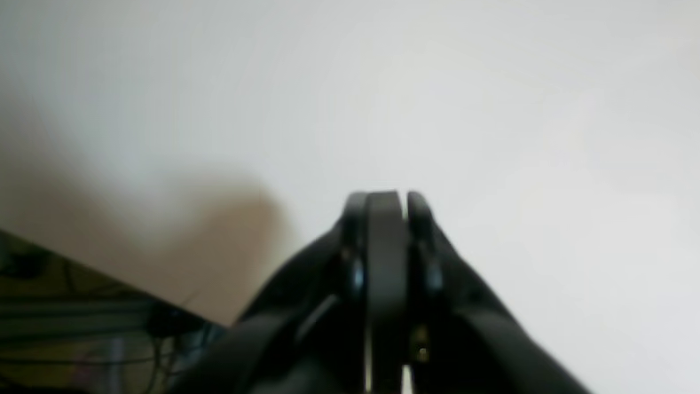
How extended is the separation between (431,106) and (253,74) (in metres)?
0.078

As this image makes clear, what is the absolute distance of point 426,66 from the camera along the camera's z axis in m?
0.189

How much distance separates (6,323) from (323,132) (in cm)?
54.1

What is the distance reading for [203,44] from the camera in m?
0.224

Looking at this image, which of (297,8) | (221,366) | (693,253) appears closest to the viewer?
(221,366)

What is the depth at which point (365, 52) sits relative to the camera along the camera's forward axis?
198mm

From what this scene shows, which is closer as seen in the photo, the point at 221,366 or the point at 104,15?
the point at 221,366

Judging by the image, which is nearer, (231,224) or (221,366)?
(221,366)

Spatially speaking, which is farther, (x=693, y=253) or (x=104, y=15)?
(x=104, y=15)

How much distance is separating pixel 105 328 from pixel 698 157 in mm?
718

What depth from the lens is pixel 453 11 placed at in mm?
190

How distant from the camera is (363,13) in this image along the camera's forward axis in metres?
0.202

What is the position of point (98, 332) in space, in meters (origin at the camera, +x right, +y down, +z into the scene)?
(-0.346, 0.188, 0.672)

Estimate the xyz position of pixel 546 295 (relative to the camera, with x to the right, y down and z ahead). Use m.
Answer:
(0.068, 0.034, 0.159)

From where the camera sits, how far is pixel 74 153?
23.4cm

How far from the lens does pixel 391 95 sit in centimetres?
19.1

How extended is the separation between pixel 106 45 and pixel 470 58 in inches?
6.72

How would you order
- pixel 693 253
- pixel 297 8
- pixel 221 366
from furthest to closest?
pixel 297 8, pixel 693 253, pixel 221 366

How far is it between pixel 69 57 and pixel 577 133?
0.767 ft

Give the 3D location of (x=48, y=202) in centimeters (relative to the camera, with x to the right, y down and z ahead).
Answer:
(-13.8, 0.3, 23.1)

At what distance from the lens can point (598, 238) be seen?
158 mm

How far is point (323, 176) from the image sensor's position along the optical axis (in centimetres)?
19.2

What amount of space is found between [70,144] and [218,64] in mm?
82
